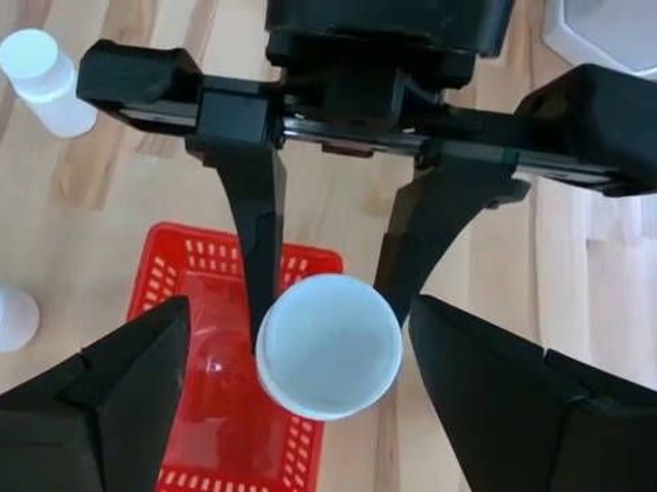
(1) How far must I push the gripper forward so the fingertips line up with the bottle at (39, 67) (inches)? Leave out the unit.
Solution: 7.5
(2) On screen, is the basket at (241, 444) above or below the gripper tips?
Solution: Below.
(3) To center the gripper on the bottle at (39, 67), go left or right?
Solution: left
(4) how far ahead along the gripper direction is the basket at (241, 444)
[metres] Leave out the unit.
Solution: 0.120
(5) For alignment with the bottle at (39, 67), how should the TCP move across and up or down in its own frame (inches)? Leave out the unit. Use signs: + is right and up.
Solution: [-5.9, 2.4]
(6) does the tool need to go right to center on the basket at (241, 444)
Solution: No.
